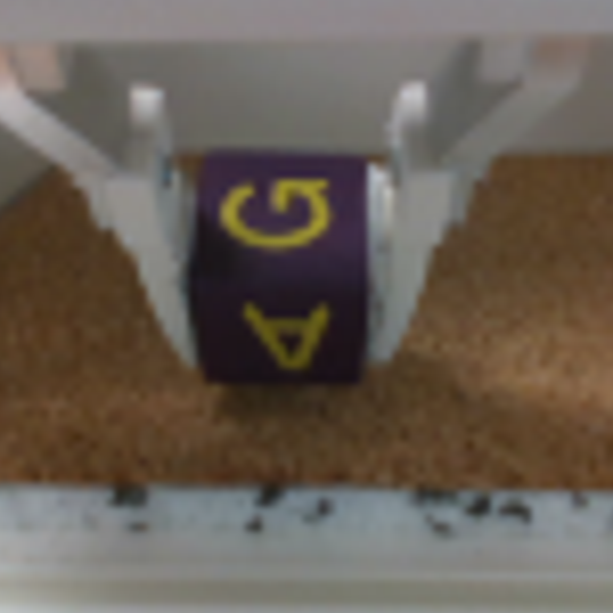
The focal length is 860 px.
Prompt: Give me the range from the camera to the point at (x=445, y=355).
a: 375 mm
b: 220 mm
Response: b

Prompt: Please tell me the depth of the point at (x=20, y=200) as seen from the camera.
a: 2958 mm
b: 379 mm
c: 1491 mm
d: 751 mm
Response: b

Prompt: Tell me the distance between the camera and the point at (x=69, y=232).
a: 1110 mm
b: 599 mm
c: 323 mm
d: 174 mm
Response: c

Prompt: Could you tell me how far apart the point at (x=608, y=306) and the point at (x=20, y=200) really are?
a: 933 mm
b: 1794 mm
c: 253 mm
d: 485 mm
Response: c

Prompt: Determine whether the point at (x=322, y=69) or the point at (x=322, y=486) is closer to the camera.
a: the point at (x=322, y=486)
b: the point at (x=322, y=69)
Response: a

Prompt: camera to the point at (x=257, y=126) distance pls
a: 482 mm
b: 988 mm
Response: a

